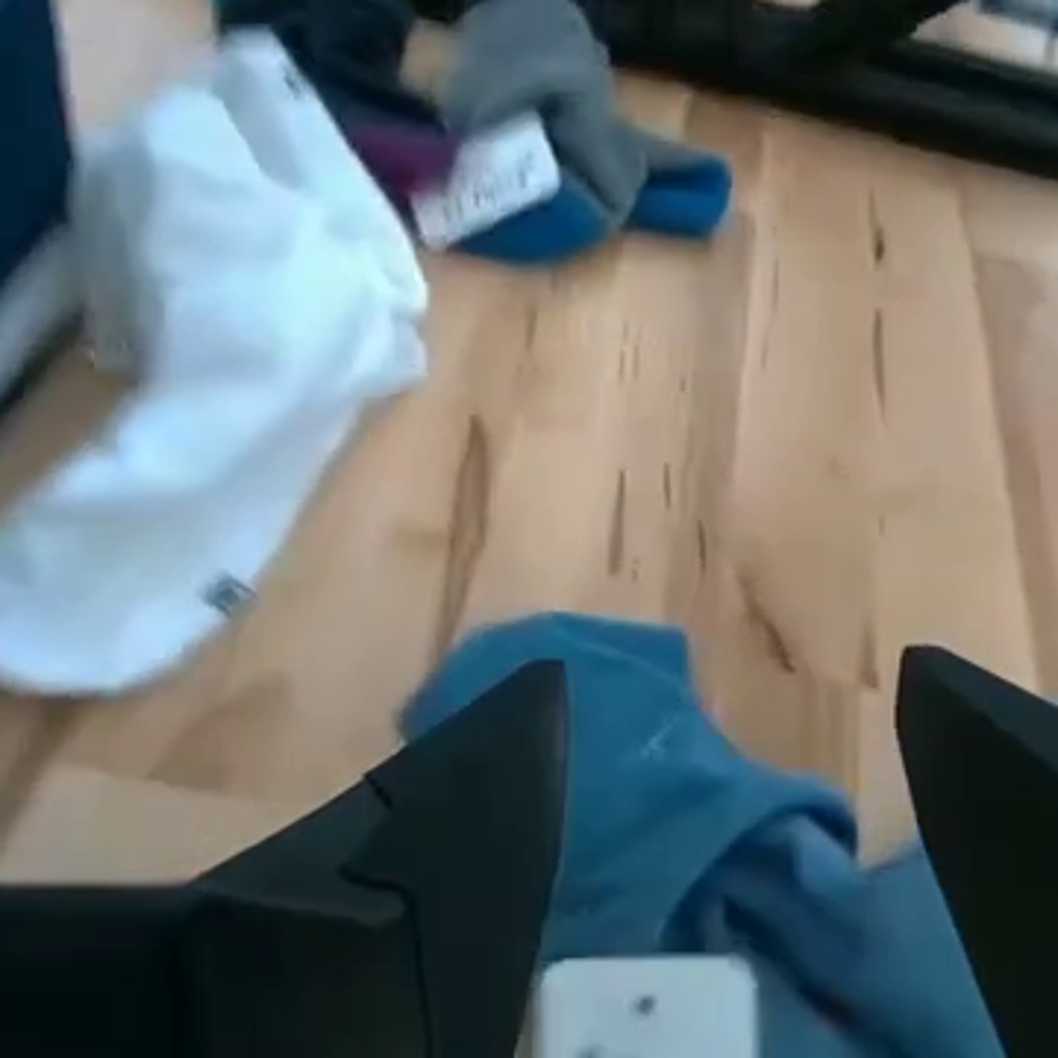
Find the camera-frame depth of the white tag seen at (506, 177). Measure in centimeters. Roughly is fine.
32cm
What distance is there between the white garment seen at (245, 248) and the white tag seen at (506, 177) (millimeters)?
112mm
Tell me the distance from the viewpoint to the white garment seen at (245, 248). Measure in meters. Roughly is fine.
0.23m
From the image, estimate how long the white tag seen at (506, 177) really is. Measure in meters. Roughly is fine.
0.05m
